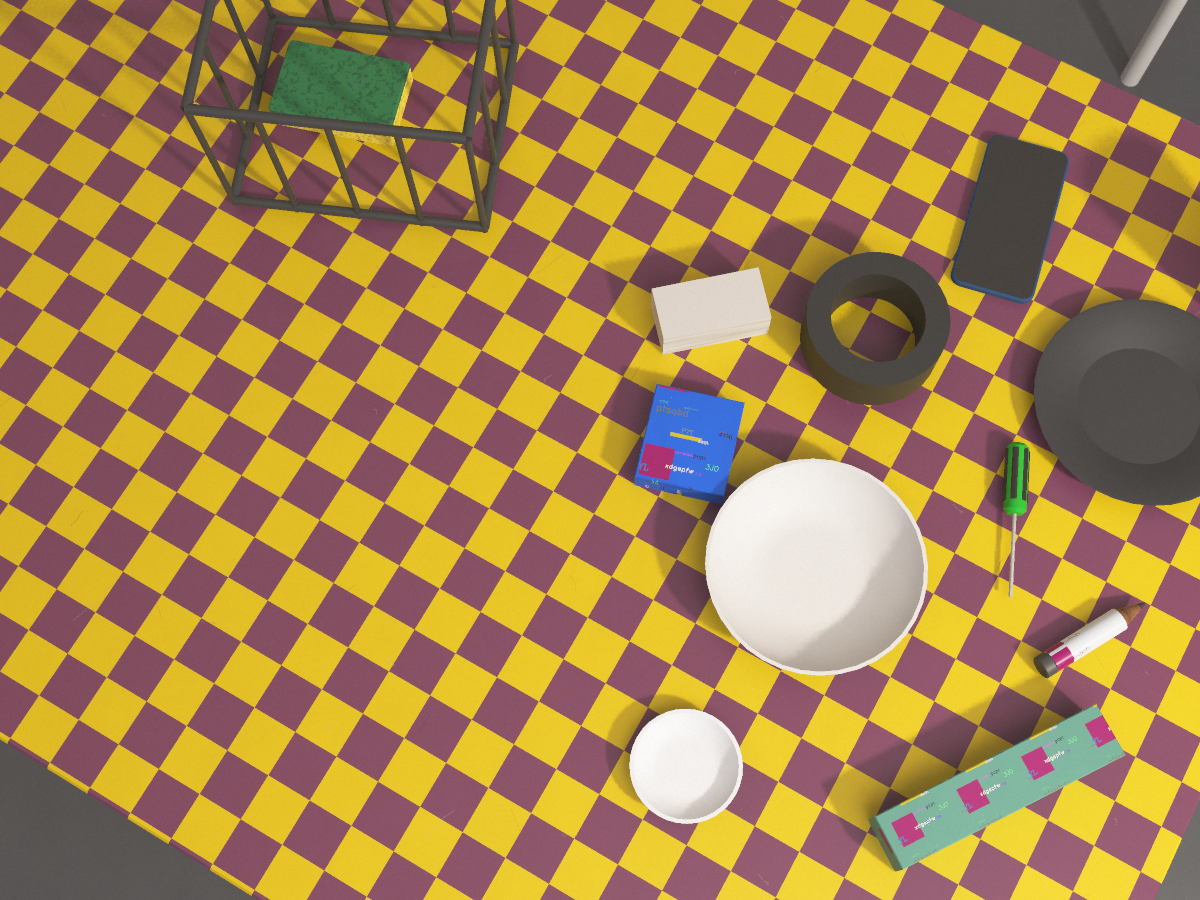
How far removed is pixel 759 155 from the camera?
4.427 feet

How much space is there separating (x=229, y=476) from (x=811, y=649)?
48.9cm

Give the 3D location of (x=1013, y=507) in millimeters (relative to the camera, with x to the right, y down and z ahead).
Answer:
(328, 46, 1233)

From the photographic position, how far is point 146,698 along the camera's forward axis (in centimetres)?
121.6

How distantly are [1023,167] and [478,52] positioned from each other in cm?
48.0

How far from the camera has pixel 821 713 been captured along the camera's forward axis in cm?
120.5

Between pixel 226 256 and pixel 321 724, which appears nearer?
pixel 321 724

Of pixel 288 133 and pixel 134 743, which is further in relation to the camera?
pixel 288 133

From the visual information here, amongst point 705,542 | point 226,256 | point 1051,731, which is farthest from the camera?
point 226,256

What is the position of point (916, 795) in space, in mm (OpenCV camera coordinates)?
(234, 255, 1150)

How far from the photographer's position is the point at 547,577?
4.069 ft

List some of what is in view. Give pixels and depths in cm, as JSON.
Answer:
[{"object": "box", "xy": [995, 788], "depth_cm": 115.1}, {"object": "marker", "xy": [1085, 640], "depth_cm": 120.0}]

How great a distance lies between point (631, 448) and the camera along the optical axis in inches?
50.06

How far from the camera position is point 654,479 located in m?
1.236

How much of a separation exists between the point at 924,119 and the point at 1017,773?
56.7cm

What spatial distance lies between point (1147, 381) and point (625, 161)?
0.475 m

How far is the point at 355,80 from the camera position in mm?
1347

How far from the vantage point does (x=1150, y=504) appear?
123.3 cm
